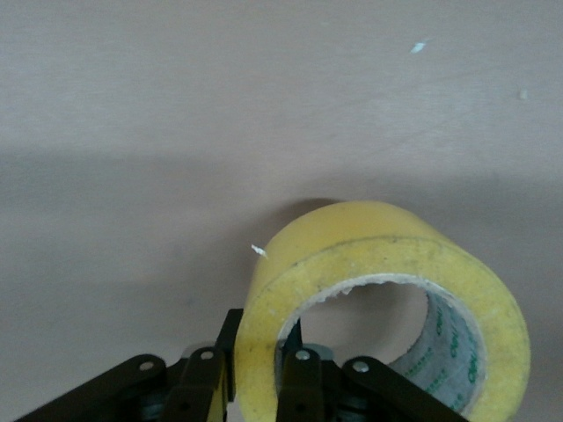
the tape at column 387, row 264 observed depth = 4.5 inches.
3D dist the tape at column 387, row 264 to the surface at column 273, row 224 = 3.4 inches.
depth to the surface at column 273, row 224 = 7.4 inches.
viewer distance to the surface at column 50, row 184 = 6.9 inches.
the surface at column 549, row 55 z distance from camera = 7.2 inches.
